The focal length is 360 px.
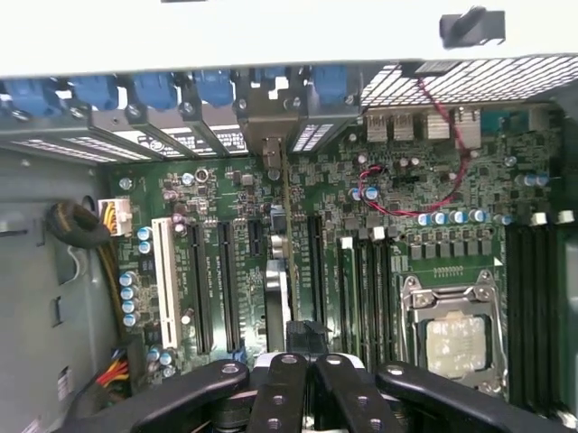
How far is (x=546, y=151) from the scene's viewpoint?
25.6 centimetres

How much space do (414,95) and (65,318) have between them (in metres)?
0.22

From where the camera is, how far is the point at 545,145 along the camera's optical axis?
25.5cm

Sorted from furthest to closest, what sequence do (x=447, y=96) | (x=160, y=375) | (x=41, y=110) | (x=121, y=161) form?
(x=160, y=375) > (x=121, y=161) > (x=447, y=96) > (x=41, y=110)

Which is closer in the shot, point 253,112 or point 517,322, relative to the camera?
point 253,112

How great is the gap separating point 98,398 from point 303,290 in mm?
137

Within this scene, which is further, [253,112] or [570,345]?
[570,345]

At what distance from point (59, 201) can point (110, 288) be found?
0.07m

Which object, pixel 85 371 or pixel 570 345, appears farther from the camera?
pixel 570 345

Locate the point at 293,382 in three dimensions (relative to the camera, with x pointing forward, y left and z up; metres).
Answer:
(0.094, -0.001, -0.043)

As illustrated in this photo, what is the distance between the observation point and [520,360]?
0.852 ft

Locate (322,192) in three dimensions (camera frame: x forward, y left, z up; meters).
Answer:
(0.248, -0.024, 0.019)

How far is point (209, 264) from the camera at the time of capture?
24.4 cm

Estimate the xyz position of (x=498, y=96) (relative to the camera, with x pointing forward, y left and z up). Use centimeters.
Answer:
(20.2, -12.1, 7.2)

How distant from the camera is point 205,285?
24.4 cm

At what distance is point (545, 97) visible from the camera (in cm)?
21.2

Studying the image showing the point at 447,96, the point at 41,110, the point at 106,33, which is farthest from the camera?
the point at 447,96

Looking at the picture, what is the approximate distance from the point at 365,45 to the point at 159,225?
178mm

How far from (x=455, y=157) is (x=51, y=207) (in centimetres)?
25.4

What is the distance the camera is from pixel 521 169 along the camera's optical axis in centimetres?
25.5

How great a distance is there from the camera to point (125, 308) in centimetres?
23.6

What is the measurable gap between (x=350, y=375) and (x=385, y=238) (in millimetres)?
154

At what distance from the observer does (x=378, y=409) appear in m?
0.08
